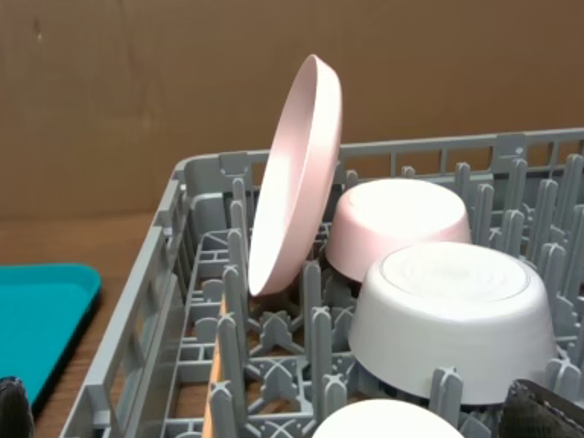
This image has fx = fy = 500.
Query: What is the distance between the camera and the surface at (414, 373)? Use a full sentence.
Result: The range from the camera to the surface at (414, 373) is 258 mm.
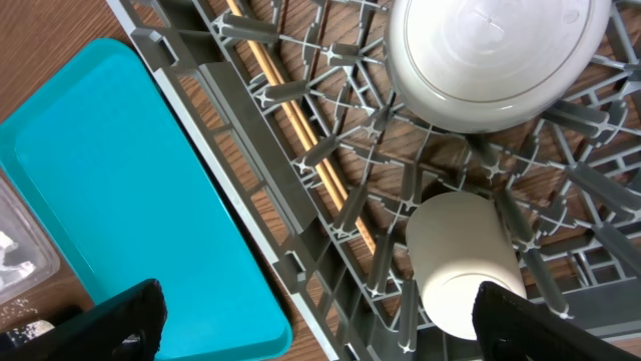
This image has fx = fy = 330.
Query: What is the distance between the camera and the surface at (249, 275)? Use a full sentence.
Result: The range from the camera to the surface at (249, 275) is 388 mm.
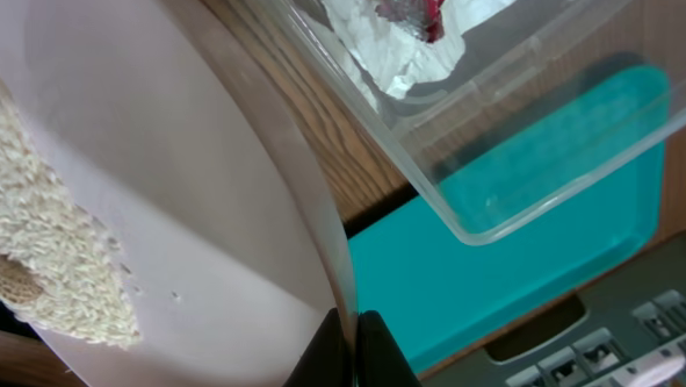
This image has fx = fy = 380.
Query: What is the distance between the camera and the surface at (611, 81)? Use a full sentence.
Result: The range from the camera to the surface at (611, 81) is 272 mm.
